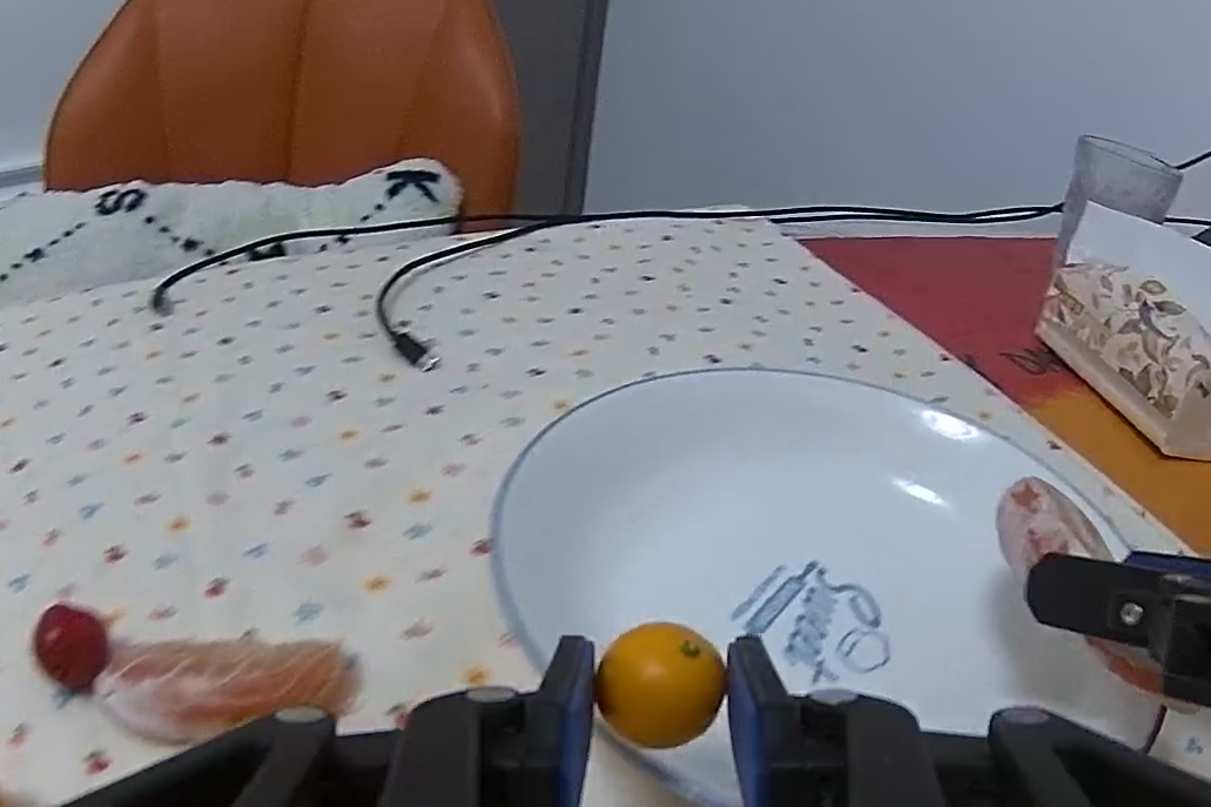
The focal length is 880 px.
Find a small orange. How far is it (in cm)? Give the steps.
Location: (659, 674)
Edges: (660, 623), (660, 747)
Size in the image = 747 - 623 = 124 px
True size ≈ 2.0 cm
Distance from the camera = focal length × true size / size in the image = 880 × 2.0 / 124 = 14.2 cm
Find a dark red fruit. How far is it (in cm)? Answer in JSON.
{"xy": [72, 638], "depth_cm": 19.8}
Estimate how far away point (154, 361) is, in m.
0.355
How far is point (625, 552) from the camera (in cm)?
27.8
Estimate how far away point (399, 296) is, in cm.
43.9
